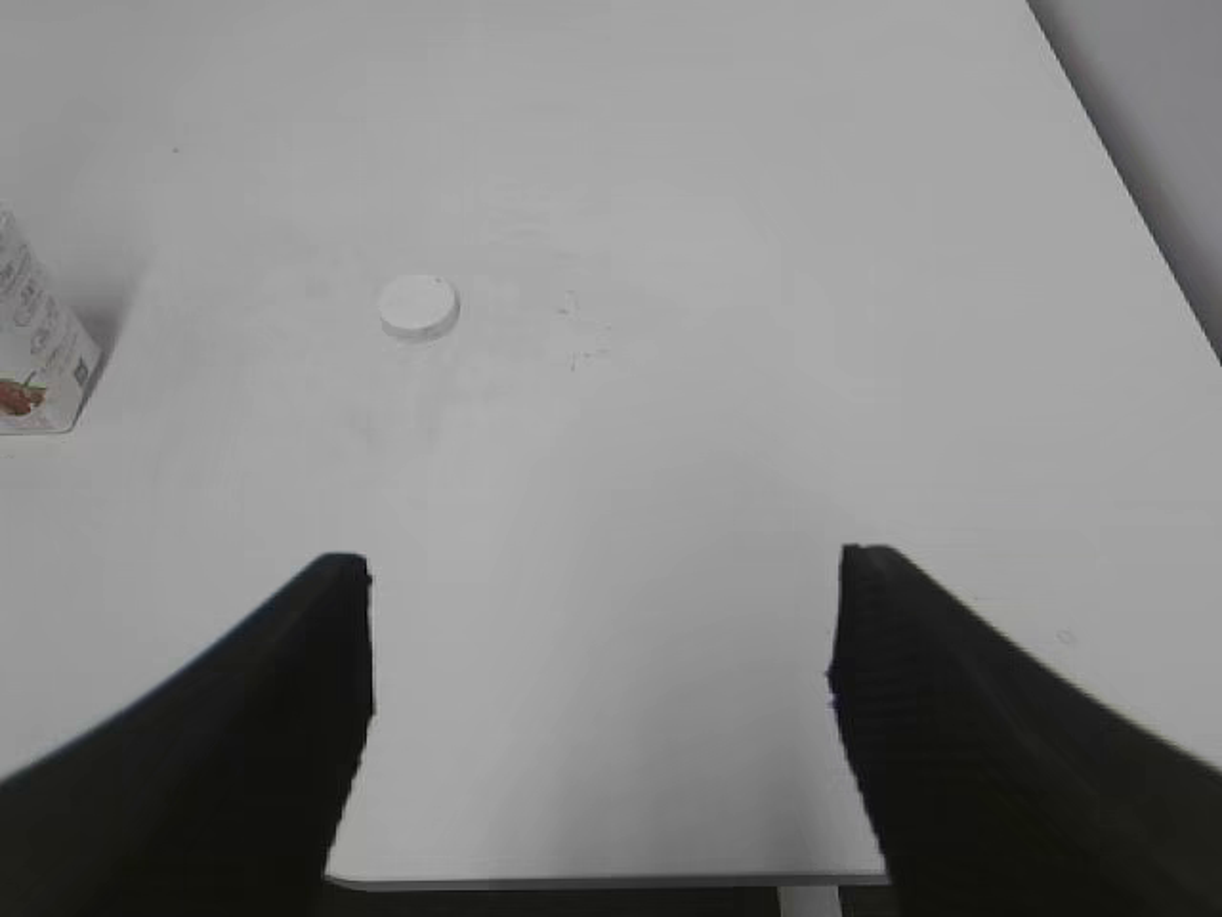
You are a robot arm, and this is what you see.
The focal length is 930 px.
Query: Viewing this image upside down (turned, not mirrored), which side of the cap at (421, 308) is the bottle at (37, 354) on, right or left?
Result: Right.
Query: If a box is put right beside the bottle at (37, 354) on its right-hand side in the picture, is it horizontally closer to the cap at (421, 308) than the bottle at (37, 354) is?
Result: Yes.
